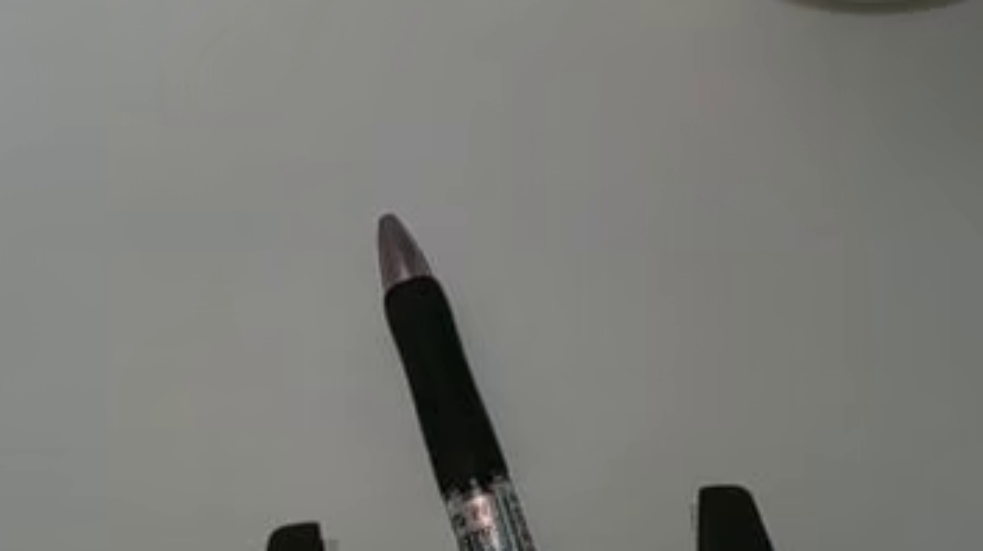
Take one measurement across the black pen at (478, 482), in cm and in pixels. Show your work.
True span ≈ 1.1 cm
Endpoints: (442, 495), (508, 473)
Span in the image = sqrt((508 - 442)^2 + (495 - 473)^2) = 70 px
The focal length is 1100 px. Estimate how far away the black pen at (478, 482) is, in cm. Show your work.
Distance from the camera = focal length * true span / span in the image = 1100 * 1.1 / 70 = 17.3 cm
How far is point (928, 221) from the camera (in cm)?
19.6
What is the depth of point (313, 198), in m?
0.20
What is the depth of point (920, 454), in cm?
18.0
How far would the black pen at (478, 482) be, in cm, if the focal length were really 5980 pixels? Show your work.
Distance from the camera = focal length * true span / span in the image = 5980 * 1.1 / 70 = 94.0 cm
